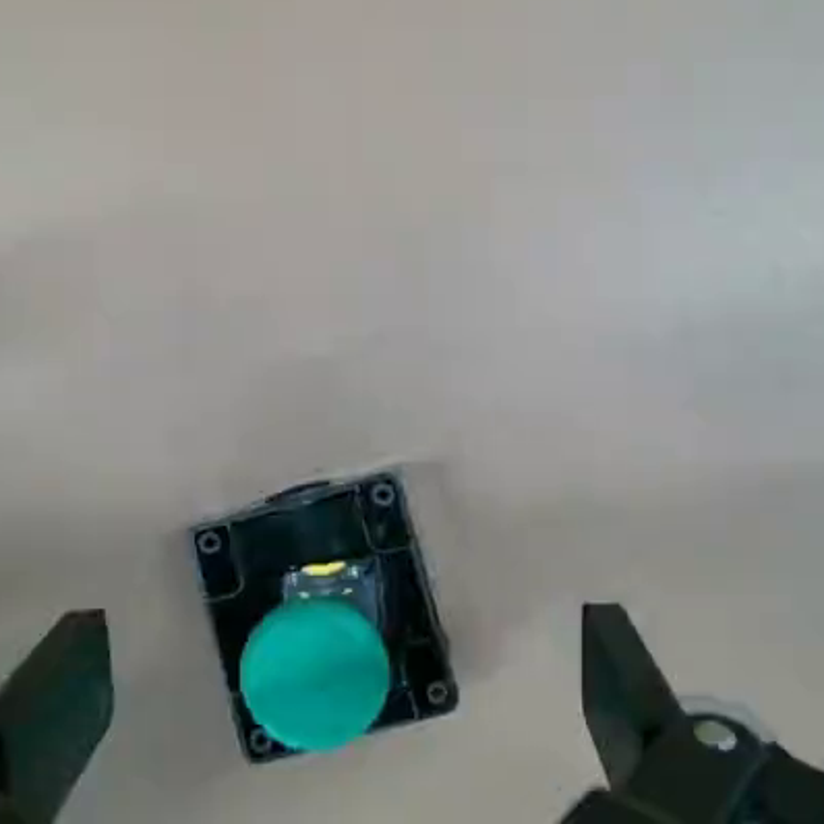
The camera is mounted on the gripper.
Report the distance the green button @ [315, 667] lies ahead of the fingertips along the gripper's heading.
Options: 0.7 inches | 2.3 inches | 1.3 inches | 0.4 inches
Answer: 2.3 inches
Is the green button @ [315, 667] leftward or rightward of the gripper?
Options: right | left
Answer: left
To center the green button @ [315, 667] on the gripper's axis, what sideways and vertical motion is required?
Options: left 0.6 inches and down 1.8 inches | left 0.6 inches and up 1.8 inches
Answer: left 0.6 inches and down 1.8 inches
